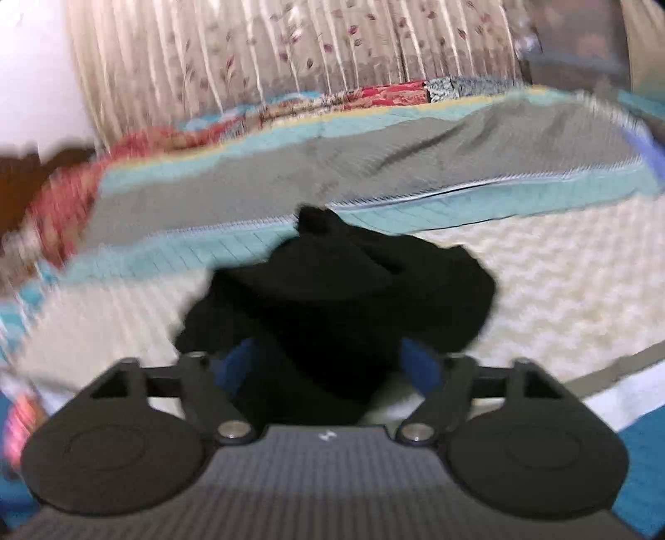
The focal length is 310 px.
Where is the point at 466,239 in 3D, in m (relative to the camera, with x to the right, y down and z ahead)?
(0.181, -0.035, 0.369)

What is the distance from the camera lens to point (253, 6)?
0.858m

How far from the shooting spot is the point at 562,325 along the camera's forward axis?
0.218 meters

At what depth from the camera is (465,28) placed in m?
0.855

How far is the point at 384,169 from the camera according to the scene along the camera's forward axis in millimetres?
513

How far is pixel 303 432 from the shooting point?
0.056 meters

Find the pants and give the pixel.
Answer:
[341,283]

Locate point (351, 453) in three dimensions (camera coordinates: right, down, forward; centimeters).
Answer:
(0.5, 3.5, 5.0)

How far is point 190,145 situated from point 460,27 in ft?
3.756

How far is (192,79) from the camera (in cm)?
105.1

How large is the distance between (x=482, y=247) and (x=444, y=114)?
0.359 meters

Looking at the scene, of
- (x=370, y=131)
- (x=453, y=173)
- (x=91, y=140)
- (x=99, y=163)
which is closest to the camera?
(x=453, y=173)

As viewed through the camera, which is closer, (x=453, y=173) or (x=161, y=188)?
(x=453, y=173)

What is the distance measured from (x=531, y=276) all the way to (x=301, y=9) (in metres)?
1.206

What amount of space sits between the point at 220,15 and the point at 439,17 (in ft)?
2.820

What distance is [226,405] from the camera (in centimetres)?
6.4

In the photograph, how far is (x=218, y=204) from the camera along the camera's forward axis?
1.896ft

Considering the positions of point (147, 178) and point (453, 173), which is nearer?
point (453, 173)
